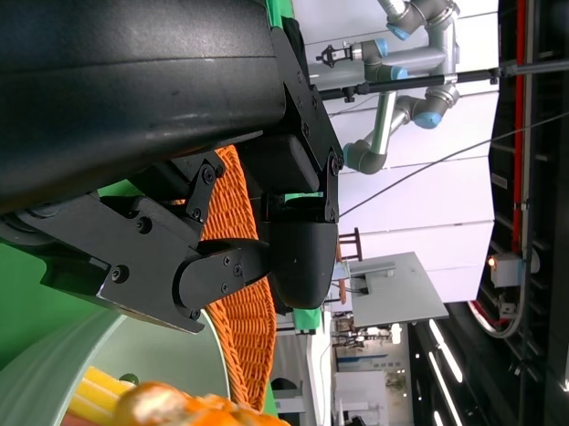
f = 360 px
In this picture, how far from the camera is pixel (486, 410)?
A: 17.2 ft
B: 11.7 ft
A

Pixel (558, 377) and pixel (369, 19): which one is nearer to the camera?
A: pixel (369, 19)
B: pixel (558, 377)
A

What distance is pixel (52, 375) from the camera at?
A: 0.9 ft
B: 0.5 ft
B

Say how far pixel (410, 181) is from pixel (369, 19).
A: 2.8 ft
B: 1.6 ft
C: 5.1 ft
A

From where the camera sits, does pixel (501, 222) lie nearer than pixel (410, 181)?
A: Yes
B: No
B

